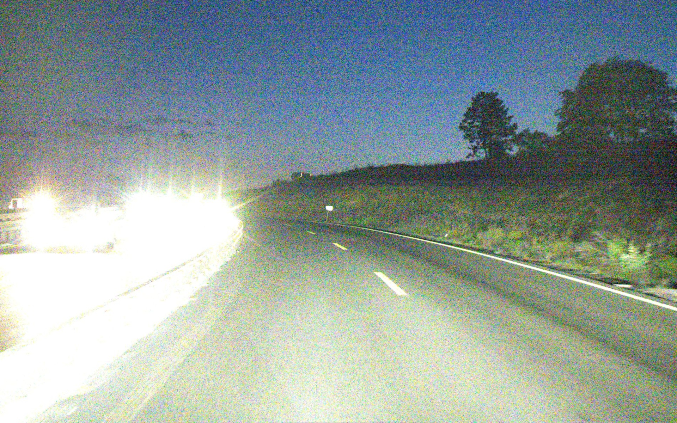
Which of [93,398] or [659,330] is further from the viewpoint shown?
[659,330]

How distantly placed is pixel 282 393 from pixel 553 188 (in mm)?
61453

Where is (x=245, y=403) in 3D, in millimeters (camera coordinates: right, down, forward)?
(-695, 1485, 9226)

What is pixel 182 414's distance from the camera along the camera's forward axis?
8696mm

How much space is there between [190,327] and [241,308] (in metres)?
2.58

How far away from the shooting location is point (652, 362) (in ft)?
39.5

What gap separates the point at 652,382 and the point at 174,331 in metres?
5.89

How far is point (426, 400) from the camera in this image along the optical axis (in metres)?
9.41

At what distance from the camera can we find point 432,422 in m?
8.53

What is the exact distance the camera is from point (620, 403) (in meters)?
9.47

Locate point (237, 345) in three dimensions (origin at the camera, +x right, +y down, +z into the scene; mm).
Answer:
(-1054, 1468, 12936)

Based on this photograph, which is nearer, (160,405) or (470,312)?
(160,405)

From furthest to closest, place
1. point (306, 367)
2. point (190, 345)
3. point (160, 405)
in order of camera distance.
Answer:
point (190, 345) > point (306, 367) > point (160, 405)

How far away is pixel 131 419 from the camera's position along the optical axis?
8515mm

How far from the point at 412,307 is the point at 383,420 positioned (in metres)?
9.48

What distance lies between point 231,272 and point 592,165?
45.1 metres

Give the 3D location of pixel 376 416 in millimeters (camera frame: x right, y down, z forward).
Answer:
(288, 1492, 8656)

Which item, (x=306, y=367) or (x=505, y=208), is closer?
(x=306, y=367)

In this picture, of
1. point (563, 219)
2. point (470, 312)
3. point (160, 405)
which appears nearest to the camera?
point (160, 405)

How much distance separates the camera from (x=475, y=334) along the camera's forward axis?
46.7 ft

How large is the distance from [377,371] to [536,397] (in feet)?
5.76

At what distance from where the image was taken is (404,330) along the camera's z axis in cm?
1462

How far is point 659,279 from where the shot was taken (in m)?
26.1
